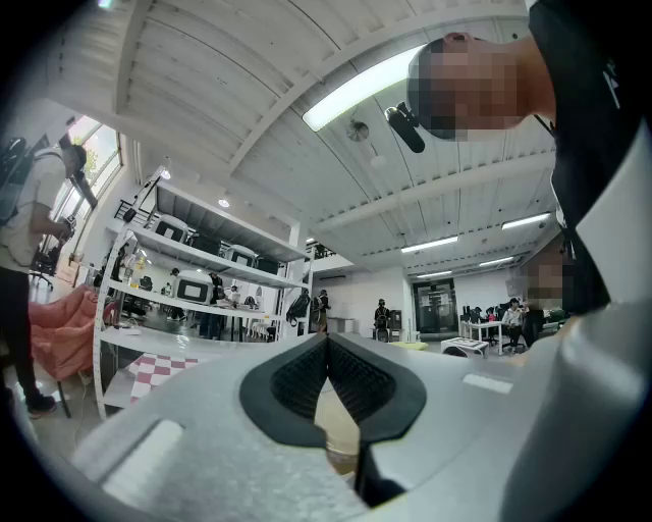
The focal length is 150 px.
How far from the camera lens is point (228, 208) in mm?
3970

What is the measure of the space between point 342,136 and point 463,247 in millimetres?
5090

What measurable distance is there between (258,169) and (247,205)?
232.1 cm

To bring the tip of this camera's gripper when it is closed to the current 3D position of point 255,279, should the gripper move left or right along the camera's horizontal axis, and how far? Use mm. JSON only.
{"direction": "left", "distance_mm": 1021}

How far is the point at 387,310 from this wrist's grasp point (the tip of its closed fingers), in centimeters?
570.7

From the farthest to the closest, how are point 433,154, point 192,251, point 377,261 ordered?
point 377,261 > point 433,154 > point 192,251

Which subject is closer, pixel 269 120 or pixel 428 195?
pixel 269 120

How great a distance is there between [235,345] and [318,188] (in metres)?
2.768

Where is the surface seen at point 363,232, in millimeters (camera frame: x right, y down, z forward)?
(961, -694, 3877)

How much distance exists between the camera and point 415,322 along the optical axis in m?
6.830

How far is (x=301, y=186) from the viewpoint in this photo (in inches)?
100.69

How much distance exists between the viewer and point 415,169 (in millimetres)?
2034

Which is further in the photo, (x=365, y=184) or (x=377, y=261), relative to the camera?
(x=377, y=261)

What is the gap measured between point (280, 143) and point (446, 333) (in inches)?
363.78

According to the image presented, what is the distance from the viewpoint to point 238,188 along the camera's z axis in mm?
2200

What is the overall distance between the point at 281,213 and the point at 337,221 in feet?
3.829

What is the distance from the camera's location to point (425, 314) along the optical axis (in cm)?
670.2

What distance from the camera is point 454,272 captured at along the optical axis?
6069 mm

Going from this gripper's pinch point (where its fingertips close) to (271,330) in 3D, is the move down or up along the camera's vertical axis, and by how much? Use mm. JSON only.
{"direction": "down", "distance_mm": 1477}

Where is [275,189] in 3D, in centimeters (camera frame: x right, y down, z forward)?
(-93.1, -130.7, 262.0)

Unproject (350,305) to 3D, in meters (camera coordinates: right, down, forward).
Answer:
(1.043, 1.910, 6.232)

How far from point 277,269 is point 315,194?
1589mm

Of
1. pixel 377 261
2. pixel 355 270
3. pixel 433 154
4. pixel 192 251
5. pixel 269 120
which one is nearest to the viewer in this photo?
pixel 192 251

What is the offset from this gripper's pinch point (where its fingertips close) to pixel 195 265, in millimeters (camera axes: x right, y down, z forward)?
(-1658, 20, 1486)

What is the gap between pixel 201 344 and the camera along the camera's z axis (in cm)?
133.8

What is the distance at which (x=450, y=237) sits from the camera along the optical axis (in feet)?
9.439

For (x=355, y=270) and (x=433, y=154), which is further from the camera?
(x=355, y=270)
